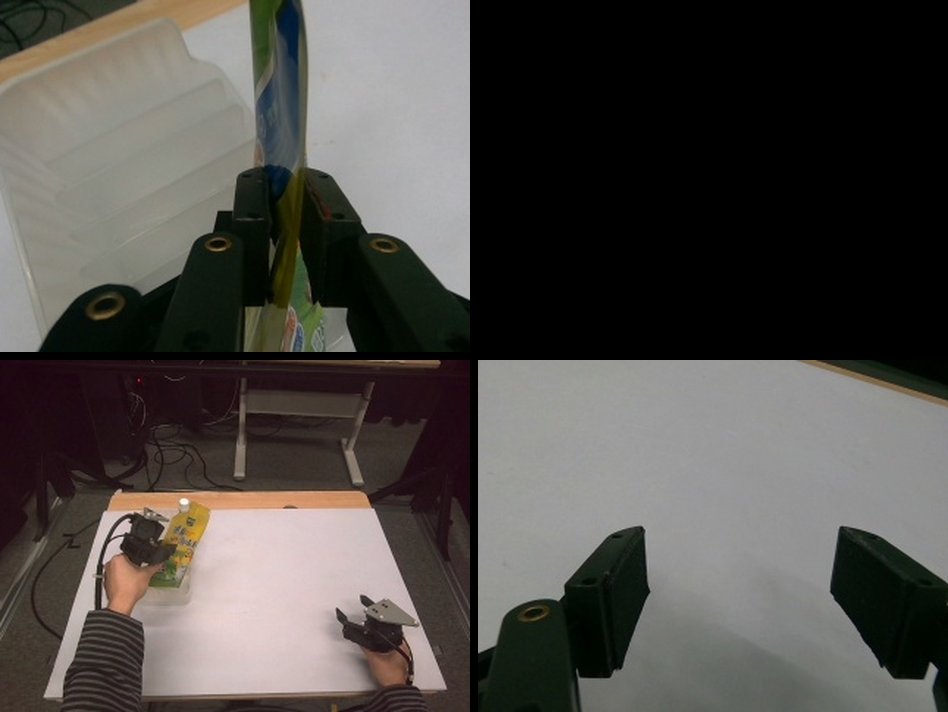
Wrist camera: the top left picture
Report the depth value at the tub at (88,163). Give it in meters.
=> 0.206 m from the camera.
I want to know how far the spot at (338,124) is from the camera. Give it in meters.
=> That's 0.268 m.
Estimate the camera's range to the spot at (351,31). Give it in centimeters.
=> Maybe 30.8 cm.
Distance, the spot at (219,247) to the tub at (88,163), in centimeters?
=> About 16.3 cm, straight-line.
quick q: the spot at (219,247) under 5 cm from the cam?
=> No
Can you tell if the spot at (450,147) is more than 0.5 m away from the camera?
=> No
